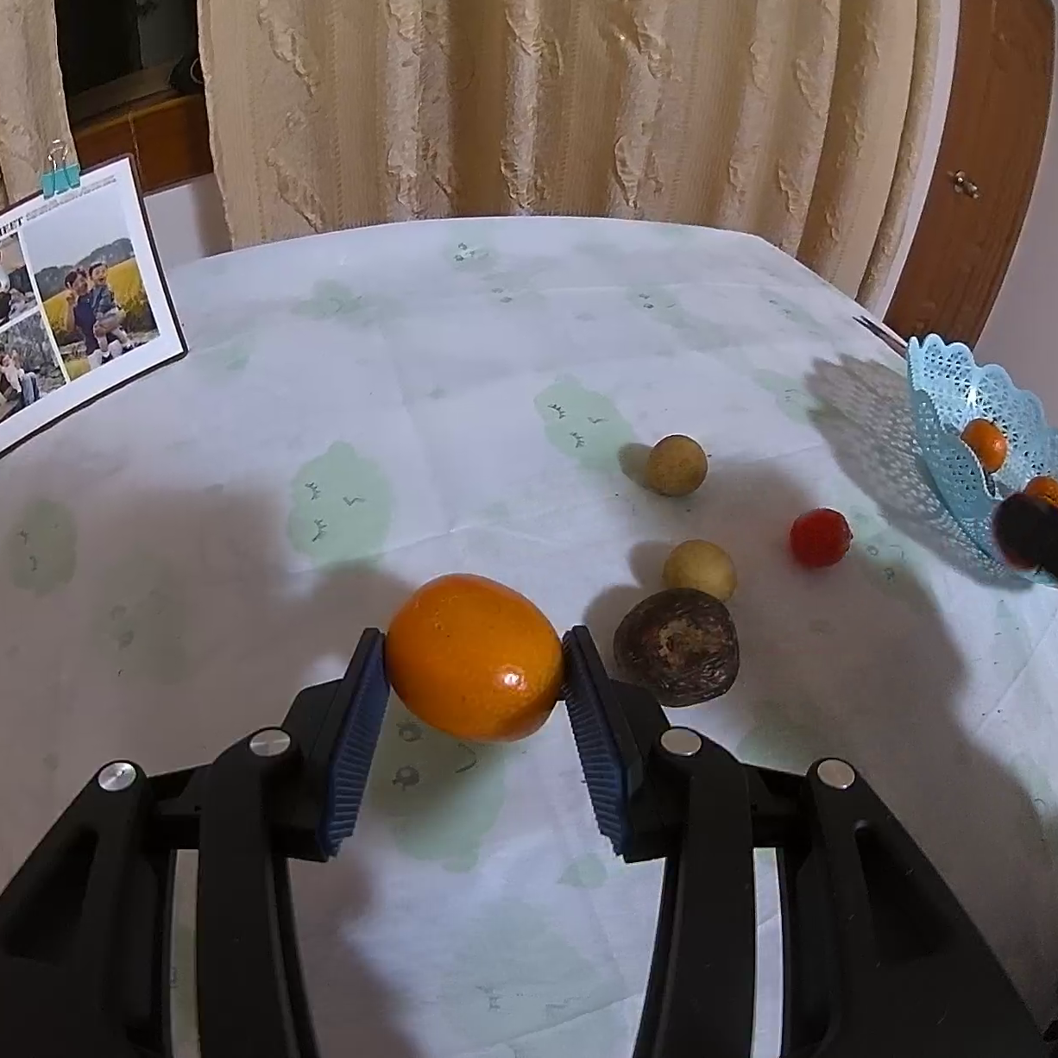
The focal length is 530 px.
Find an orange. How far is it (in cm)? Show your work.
Pixel: (473, 658)
Edge pixels: (393, 618), (555, 699)
Span in pixels = √((555 − 393)² + (699 − 618)²) = 181 px
Physical span ≈ 3.8 cm
Depth = focal length × physical span / span in pixels = 530 × 3.8 / 181 = 11.1 cm
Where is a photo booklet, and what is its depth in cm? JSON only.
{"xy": [47, 308], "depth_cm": 22.6}
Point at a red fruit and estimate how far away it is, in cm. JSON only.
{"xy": [818, 538], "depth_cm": 18.6}
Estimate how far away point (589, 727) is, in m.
0.091
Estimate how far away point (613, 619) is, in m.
0.182
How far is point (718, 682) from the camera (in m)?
0.145
